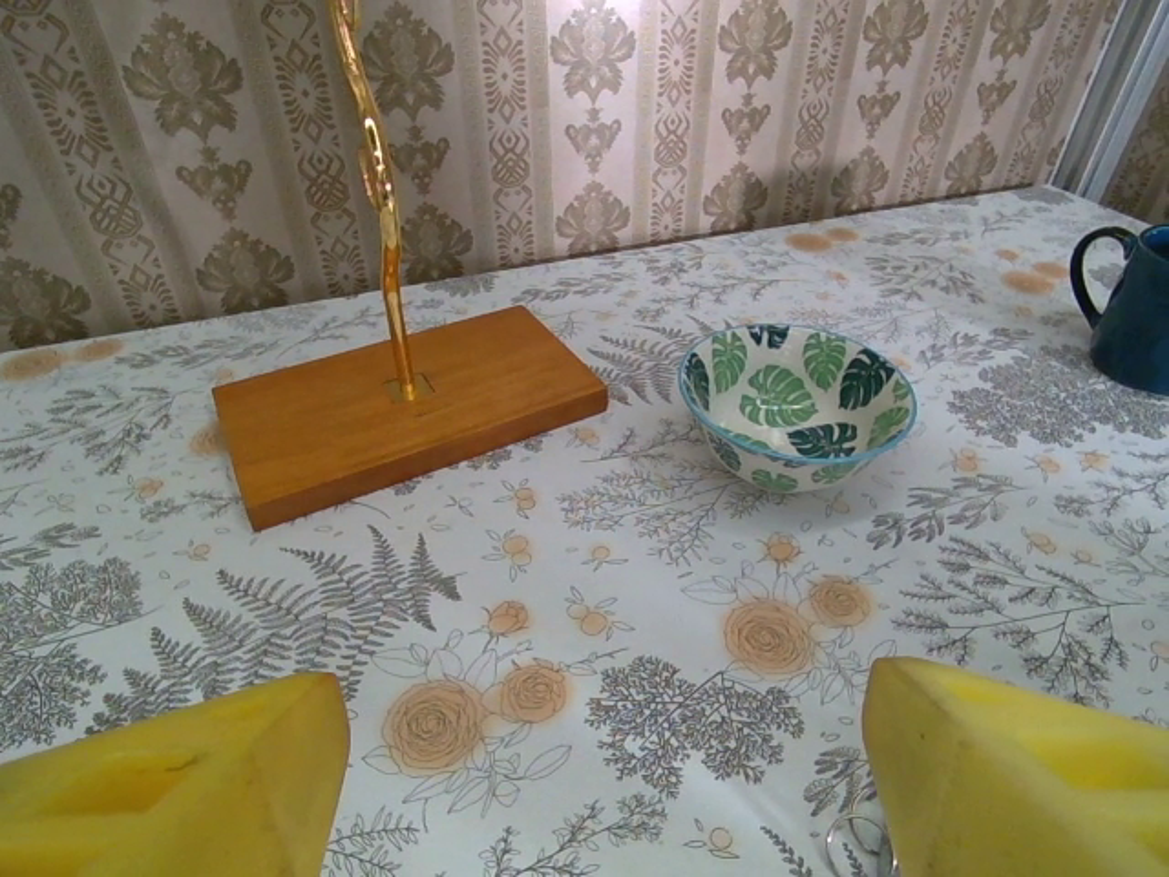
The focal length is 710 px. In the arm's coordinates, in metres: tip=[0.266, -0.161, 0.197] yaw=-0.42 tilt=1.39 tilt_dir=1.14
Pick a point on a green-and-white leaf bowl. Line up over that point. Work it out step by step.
Green-and-white leaf bowl: at (799, 402)
Going straight down, the gripper lands: below the image
Gap right in the image ≈ 0.124 m
Gap up in the image ≈ 0.297 m
Image right, in the arm's axes = (cos(yaw), sin(yaw)) = (cos(-0.42), sin(-0.42)) = (0.913, -0.408)
Image up, in the arm's axes = (-sin(yaw), cos(yaw)) = (0.408, 0.913)
Move = gap right · image right + gap up · image up = 0.124 · (0.913, -0.408) + 0.297 · (0.408, 0.913) = (0.234, 0.221) m
Target = tip + move = (0.266, -0.161) + (0.234, 0.221) = (0.500, 0.060) m
Distance to move = √(0.234² + 0.221²) = 0.322 m
Lined up to begin with (within 0.02 m)? 0.322 ≥ 0.02, so no
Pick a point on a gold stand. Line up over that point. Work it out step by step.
Gold stand: at (375, 183)
Going straight down, the gripper lands: below the image
Gap right in the image ≈ -0.103 m
Gap up in the image ≈ 0.285 m
Image right, in the arm's axes = (cos(yaw), sin(yaw)) = (cos(-0.42), sin(-0.42)) = (0.913, -0.408)
Image up, in the arm's axes = (-sin(yaw), cos(yaw)) = (0.408, 0.913)
Move = gap right · image right + gap up · image up = -0.103 · (0.913, -0.408) + 0.285 · (0.408, 0.913) = (0.022, 0.302) m
Target = tip + move = (0.266, -0.161) + (0.022, 0.302) = (0.288, 0.141) m
Distance to move = √(0.022² + 0.302²) = 0.303 m
Lined up to begin with (within 0.02 m)? 0.303 ≥ 0.02, so no
